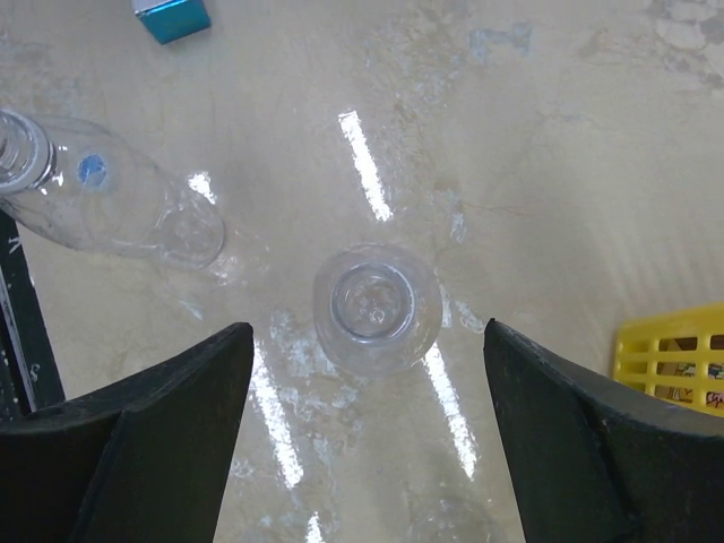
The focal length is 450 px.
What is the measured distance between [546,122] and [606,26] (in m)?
0.10

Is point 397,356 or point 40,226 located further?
point 397,356

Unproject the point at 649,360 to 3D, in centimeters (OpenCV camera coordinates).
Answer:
(18.4, 5.4, 29.0)

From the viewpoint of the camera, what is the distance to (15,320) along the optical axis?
0.36 meters

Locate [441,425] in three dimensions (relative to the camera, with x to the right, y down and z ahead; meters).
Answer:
(0.056, 0.116, 0.350)

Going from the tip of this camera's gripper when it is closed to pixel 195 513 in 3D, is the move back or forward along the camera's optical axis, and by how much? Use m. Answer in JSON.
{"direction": "back", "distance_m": 0.048}

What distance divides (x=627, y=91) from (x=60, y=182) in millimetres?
414

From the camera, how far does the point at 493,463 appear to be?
0.35 meters

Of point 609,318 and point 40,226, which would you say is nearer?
point 40,226

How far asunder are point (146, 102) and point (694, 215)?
1.539 ft

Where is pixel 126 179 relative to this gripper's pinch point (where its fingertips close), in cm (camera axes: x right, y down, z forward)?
(-12.0, -6.7, 7.0)

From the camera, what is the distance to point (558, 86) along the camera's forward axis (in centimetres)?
37.5

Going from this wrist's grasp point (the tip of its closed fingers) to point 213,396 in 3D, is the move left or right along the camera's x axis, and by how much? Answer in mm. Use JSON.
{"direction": "left", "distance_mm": 38}

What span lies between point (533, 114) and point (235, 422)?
349 millimetres

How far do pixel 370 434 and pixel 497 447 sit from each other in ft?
0.33

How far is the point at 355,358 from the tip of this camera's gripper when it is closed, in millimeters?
211

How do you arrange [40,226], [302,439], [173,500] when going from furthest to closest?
[302,439] → [40,226] → [173,500]

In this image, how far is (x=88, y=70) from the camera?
0.38 meters

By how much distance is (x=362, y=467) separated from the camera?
347 millimetres

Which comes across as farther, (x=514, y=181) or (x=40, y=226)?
(x=514, y=181)

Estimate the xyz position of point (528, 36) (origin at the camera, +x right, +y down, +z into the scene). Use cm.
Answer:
(13.6, -20.8, 37.9)

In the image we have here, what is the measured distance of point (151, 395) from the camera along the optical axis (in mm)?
86

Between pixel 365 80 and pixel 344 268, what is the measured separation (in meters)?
0.16

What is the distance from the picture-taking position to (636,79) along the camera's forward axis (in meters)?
0.38

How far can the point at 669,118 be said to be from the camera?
37.2 centimetres

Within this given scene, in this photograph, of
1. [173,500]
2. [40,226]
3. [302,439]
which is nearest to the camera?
[173,500]

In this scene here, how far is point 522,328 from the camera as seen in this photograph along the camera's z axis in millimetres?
356
